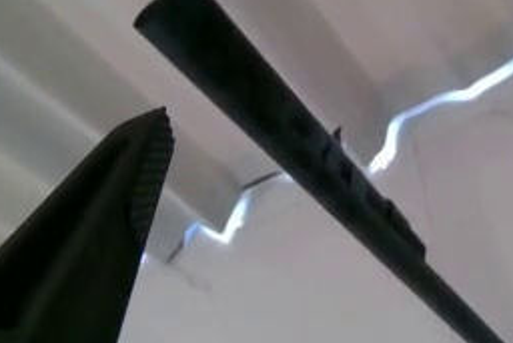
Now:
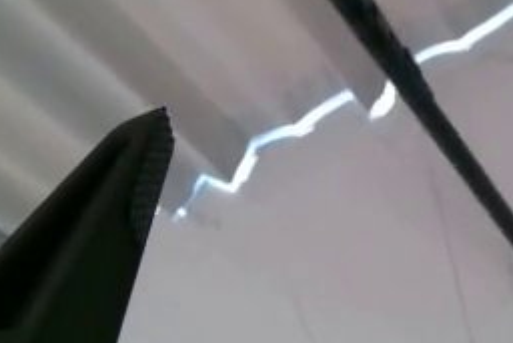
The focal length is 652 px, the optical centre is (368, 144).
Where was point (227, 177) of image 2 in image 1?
[218, 227]
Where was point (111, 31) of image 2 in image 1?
[86, 86]
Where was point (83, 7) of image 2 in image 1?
[53, 63]
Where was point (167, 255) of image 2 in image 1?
[153, 319]
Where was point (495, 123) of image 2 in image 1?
[506, 194]
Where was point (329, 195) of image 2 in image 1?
[324, 265]
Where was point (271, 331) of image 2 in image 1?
out of view
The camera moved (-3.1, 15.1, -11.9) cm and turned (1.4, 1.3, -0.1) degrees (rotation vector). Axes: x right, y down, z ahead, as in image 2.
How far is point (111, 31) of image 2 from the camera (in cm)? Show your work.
In image 1: (86, 86)
Lens distortion: small
With the camera's turn undone = (86, 86) rotated by (-1.4, -1.3, 0.1) degrees = (69, 101)
Shift in y = 101 - 31 = 70 px
Pixels from centre = 101 - 144 = -43 px
Depth = (focal length * move down - pixels from centre * move ahead) / shift = (652 * 15.1 - (-43) * (-11.9)) / 70 = (9845.2 - 511.7) / 70 = 9333.5 / 70 = 133.3 cm
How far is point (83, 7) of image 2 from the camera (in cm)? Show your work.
In image 1: (53, 63)
Lens distortion: small
With the camera's turn undone = (53, 63) rotated by (-1.4, -1.3, 0.1) degrees = (36, 78)
Shift in y = 78 - 7 = 71 px
Pixels from centre = 78 - 144 = -66 px
Depth = (focal length * move down - pixels from centre * move ahead) / shift = (652 * 15.1 - (-66) * (-11.9)) / 71 = (9845.2 - 785.4) / 71 = 9059.8 / 71 = 127.6 cm
